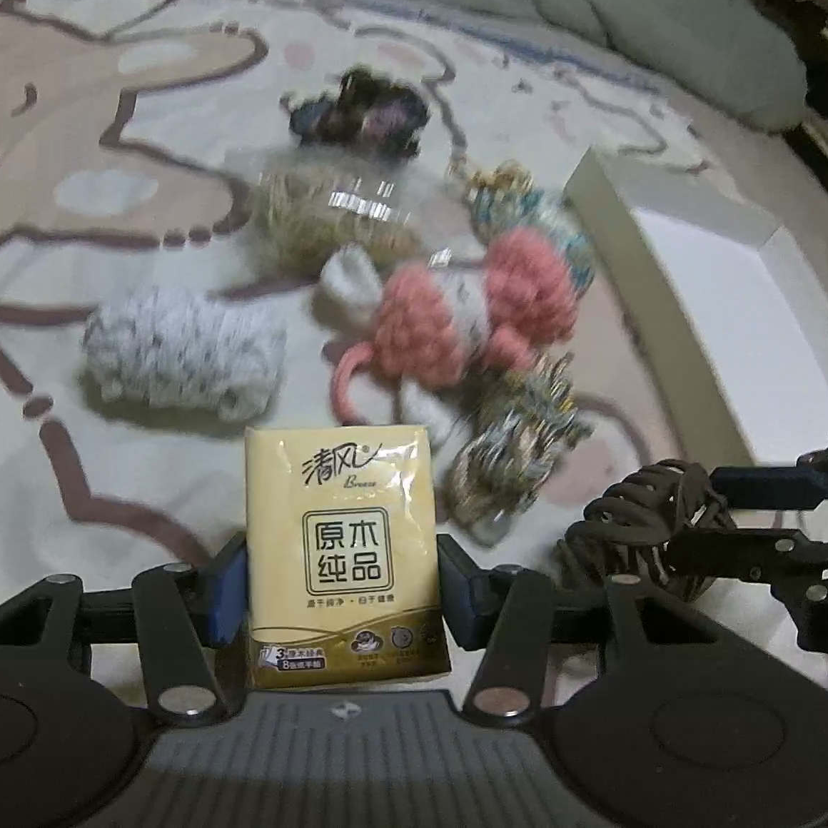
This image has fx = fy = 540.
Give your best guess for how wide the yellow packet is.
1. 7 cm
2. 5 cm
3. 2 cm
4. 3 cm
2
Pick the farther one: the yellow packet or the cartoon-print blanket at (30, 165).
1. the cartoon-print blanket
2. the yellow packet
1
